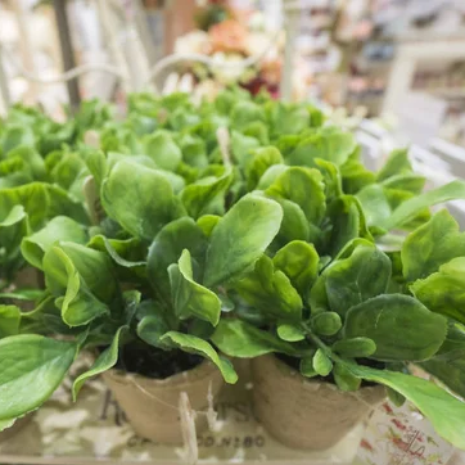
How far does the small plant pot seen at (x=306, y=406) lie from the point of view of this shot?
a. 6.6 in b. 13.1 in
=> b
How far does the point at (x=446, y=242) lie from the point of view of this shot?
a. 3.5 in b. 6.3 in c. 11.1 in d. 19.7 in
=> c
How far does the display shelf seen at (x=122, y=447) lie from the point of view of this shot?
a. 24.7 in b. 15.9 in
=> b
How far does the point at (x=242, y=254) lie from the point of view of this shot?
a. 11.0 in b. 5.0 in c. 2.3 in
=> a
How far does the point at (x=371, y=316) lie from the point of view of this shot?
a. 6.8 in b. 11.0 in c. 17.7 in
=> b
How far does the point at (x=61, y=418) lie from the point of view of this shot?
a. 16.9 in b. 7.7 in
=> a
